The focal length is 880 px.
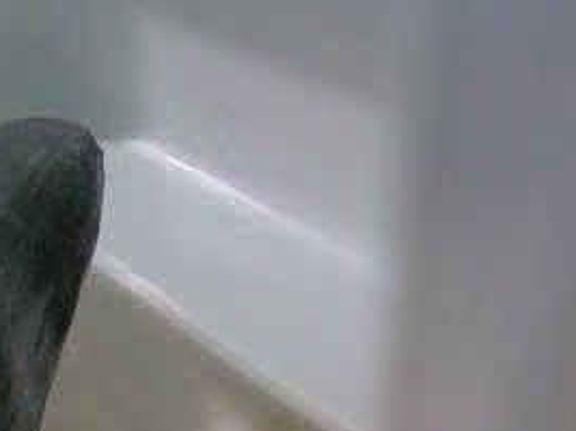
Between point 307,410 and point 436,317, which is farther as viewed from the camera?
point 307,410

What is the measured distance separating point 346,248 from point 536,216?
0.434 feet

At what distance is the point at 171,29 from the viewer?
0.371 meters

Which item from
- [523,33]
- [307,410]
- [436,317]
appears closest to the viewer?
[523,33]

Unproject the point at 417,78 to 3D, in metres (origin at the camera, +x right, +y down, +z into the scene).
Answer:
(0.027, -0.029, 0.182)

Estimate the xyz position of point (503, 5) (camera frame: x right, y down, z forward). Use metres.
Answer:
(0.044, -0.043, 0.172)

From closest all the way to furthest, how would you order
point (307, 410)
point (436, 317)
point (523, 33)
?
point (523, 33), point (436, 317), point (307, 410)

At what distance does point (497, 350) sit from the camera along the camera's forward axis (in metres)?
0.244

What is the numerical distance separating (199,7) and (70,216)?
0.274m

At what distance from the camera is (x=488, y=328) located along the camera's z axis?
0.237 m

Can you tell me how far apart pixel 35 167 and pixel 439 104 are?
0.117 metres

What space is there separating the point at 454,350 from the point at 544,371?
33 mm

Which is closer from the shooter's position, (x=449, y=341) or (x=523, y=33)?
(x=523, y=33)

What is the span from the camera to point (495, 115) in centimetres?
19.0

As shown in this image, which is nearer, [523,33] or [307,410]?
[523,33]

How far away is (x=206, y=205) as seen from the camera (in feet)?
1.225

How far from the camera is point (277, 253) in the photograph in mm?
347

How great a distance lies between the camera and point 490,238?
0.704 feet

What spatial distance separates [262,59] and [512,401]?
158 millimetres

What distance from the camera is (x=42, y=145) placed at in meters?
0.090

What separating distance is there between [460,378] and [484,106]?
3.68 inches

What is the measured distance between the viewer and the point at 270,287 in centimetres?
33.3

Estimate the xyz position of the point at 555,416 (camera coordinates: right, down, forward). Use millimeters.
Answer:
(82, 61, 273)
